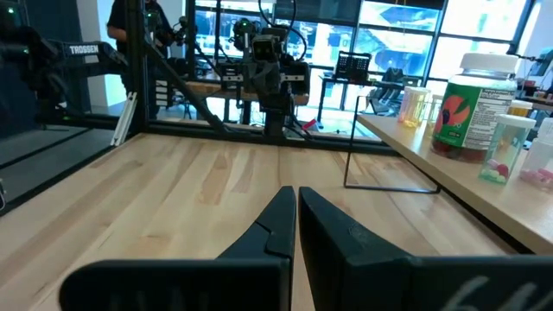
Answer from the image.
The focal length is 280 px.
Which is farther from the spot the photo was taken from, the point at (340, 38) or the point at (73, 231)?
The point at (340, 38)
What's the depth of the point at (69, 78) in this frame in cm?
72.9 cm
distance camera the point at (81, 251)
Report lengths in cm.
32.2 cm
